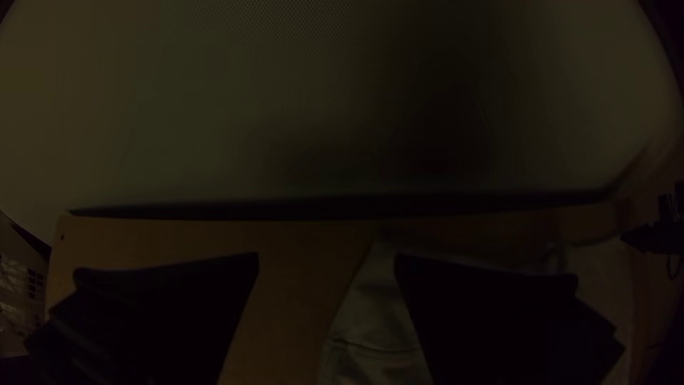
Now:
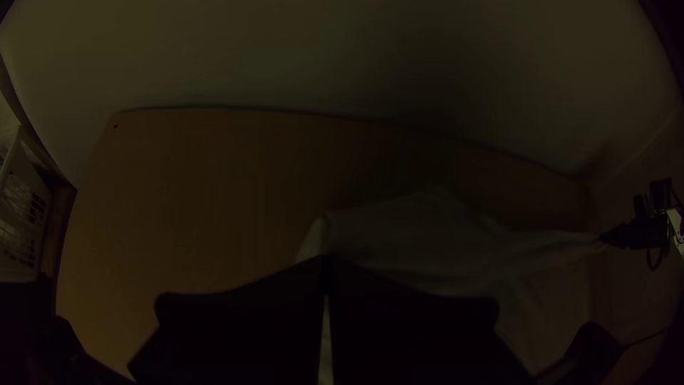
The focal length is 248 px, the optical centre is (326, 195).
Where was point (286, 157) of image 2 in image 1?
[261, 311]
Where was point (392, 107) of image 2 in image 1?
[429, 176]
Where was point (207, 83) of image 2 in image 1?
[137, 179]
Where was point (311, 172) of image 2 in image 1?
[303, 333]
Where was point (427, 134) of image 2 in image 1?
[481, 208]
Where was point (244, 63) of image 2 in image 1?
[169, 149]
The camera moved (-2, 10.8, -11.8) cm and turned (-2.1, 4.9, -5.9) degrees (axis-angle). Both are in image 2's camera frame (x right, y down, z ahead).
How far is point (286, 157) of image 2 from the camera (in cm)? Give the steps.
Match in image 1: (261, 311)
Lens distortion: too large to triangulate
Estimated depth ≈ 26.5 cm
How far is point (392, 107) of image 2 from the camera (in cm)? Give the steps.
Match in image 1: (429, 176)
Lens distortion: too large to triangulate
Estimated depth ≈ 32.0 cm
